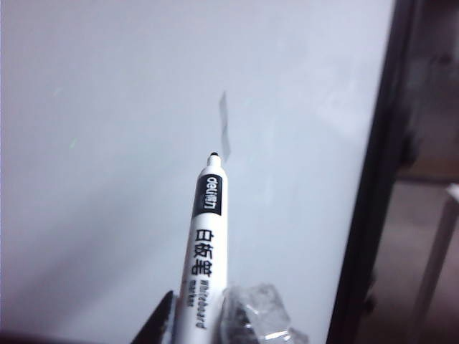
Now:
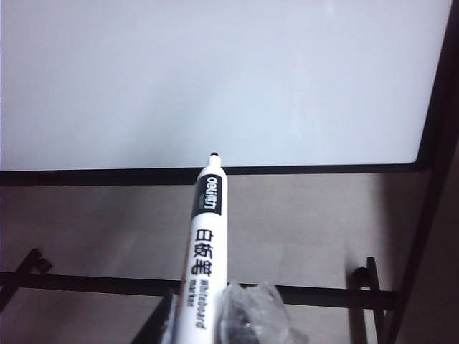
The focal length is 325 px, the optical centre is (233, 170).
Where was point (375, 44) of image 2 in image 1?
[287, 302]
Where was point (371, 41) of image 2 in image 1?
[284, 300]
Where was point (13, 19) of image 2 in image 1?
[7, 226]
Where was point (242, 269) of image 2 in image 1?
out of view
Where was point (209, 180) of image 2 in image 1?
moved
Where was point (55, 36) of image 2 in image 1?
[39, 245]
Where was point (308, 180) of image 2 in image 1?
hidden
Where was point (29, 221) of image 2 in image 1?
out of view
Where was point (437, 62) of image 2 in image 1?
[329, 321]
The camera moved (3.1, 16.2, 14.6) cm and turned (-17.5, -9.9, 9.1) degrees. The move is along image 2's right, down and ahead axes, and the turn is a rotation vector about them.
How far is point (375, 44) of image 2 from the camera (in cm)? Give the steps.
Same point in image 1: (287, 302)
Lens distortion: small
Without the rotation = (287, 302) rotated by (17.5, 9.9, -9.1) degrees = (354, 186)
Shift in y = 186 − 44 = 142 px
Pixels from centre = 186 − 170 = 16 px
Depth = (focal length × move down − pixels from centre × move ahead) / shift = (325 × 16.2 − 16 × 14.6) / 142 = (5265 − 233.6) / 142 = 5031.4 / 142 = 35.4 cm
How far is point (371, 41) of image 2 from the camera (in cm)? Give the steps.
Same point in image 1: (284, 300)
Lens distortion: small
Without the rotation = (284, 300) rotated by (17.5, 9.9, -9.1) degrees = (350, 184)
Shift in y = 184 − 41 = 143 px
Pixels from centre = 184 − 170 = 14 px
Depth = (focal length × move down − pixels from centre × move ahead) / shift = (325 × 16.2 − 14 × 14.6) / 143 = (5265 − 204.4) / 143 = 5060.6 / 143 = 35.4 cm
